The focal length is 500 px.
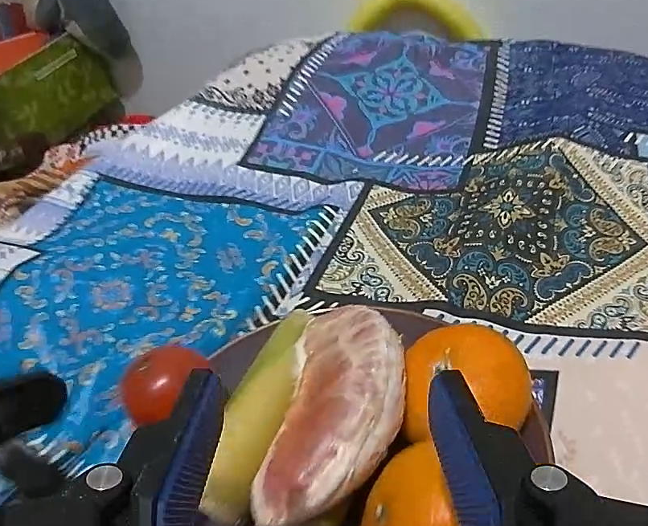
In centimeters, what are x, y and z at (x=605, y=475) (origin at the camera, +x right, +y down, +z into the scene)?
(13.3, 10.1, 19.2)

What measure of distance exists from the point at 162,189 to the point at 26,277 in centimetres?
15.7

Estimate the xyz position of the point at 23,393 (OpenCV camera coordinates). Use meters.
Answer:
(-0.087, 0.038, 0.122)

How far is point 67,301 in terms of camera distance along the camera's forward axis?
0.33 meters

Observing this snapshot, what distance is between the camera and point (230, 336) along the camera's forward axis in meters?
0.29

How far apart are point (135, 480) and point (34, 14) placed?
1.59 m

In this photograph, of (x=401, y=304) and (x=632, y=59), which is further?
(x=632, y=59)

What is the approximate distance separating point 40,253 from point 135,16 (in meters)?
1.29

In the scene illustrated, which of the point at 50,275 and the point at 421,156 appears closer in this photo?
the point at 50,275

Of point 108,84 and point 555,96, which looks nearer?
point 555,96

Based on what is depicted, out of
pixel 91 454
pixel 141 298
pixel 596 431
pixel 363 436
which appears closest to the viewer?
pixel 363 436

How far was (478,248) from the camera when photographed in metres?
0.31

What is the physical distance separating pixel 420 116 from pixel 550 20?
0.86 metres

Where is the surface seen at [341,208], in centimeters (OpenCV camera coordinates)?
(1.3, -4.2, 38.1)

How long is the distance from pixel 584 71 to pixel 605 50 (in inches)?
2.15

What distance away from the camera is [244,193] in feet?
1.37

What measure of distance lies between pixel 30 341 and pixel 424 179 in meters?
0.33

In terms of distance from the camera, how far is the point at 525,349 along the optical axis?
0.26 meters

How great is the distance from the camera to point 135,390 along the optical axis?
215 mm

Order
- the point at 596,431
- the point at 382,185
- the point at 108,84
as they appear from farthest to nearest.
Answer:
the point at 108,84, the point at 382,185, the point at 596,431

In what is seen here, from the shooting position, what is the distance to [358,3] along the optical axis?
116.0cm

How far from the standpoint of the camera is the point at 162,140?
472mm

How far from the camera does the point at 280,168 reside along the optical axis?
1.422 ft
